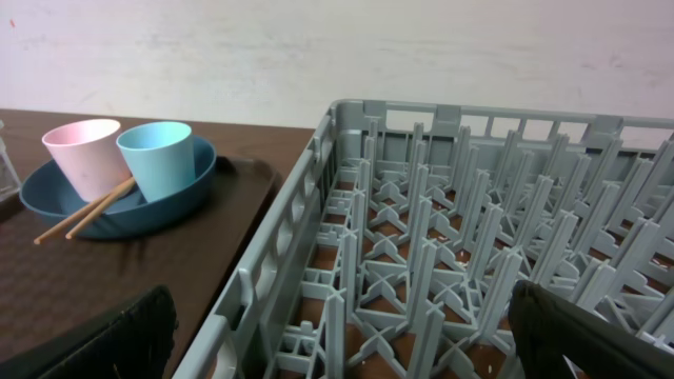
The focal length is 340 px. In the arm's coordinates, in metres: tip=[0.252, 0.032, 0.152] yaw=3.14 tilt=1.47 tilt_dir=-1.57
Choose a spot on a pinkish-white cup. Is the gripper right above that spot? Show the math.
Pinkish-white cup: pixel (80, 143)
Where the gripper would land: below the image
Gap right in the image ≈ -0.268 m
Gap up in the image ≈ 0.266 m
Image right, in the arm's axes = (cos(yaw), sin(yaw)) = (cos(3.14), sin(3.14)) = (-1.000, 0.002)
Image up, in the arm's axes = (-sin(yaw), cos(yaw)) = (-0.002, -1.000)
Move = gap right · image right + gap up · image up = -0.268 · (-1.000, 0.002) + 0.266 · (-0.002, -1.000) = (0.267, -0.267) m
Goal = tip + move = (0.252, 0.032) + (0.267, -0.267) = (0.519, -0.235) m
Distance to move = √(0.267² + (-0.267)²) = 0.378 m
Lined up (within 0.02 m)? 0.378 ≥ 0.02, so no
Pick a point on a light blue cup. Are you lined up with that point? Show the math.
Light blue cup: pixel (149, 154)
Where the gripper would land: below the image
Gap right in the image ≈ -0.192 m
Gap up in the image ≈ 0.255 m
Image right, in the arm's axes = (cos(yaw), sin(yaw)) = (cos(3.14), sin(3.14)) = (-1.000, 0.002)
Image up, in the arm's axes = (-sin(yaw), cos(yaw)) = (-0.002, -1.000)
Move = gap right · image right + gap up · image up = -0.192 · (-1.000, 0.002) + 0.255 · (-0.002, -1.000) = (0.191, -0.255) m
Goal = tip + move = (0.252, 0.032) + (0.191, -0.255) = (0.443, -0.223) m
Distance to move = √(0.191² + (-0.255)²) = 0.319 m
Lined up (within 0.02 m)? 0.319 ≥ 0.02, so no
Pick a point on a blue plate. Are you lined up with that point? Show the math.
Blue plate: pixel (134, 217)
Where the gripper would land: below the image
Gap right in the image ≈ -0.199 m
Gap up in the image ≈ 0.209 m
Image right, in the arm's axes = (cos(yaw), sin(yaw)) = (cos(3.14), sin(3.14)) = (-1.000, 0.002)
Image up, in the arm's axes = (-sin(yaw), cos(yaw)) = (-0.002, -1.000)
Move = gap right · image right + gap up · image up = -0.199 · (-1.000, 0.002) + 0.209 · (-0.002, -1.000) = (0.199, -0.209) m
Goal = tip + move = (0.252, 0.032) + (0.199, -0.209) = (0.451, -0.177) m
Distance to move = √(0.199² + (-0.209)²) = 0.289 m
Lined up (within 0.02 m)? 0.289 ≥ 0.02, so no
